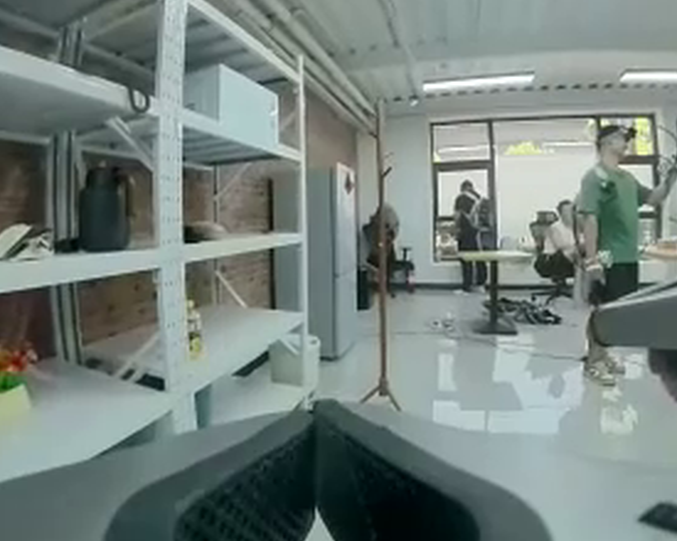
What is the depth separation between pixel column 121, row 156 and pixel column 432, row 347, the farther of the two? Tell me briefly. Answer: I'd say 1.7 meters.
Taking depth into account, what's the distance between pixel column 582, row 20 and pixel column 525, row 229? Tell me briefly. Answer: Approximately 3.1 meters.
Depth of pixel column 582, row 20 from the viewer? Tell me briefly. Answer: I'd estimate 2.7 meters.
